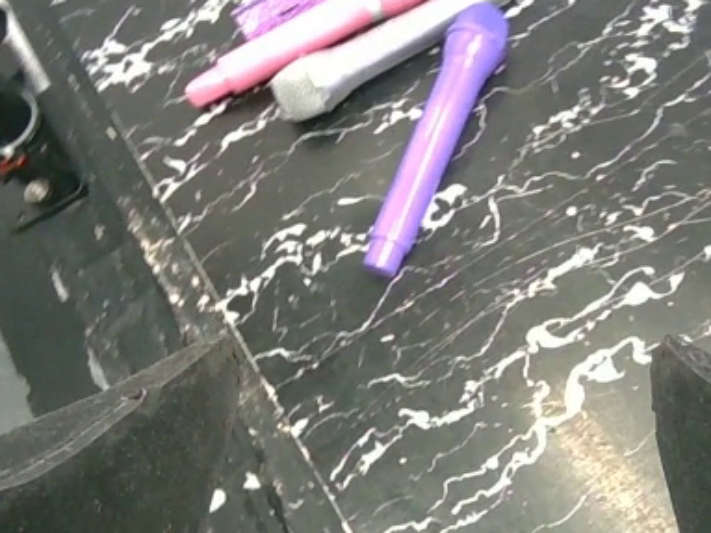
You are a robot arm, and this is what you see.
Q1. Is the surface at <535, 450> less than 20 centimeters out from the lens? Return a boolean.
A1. false

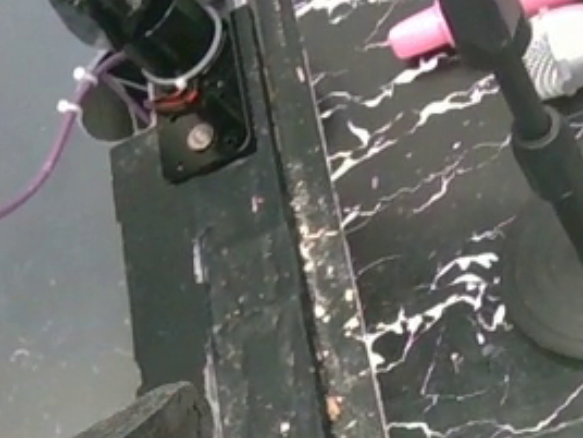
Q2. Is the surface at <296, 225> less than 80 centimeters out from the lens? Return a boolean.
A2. true

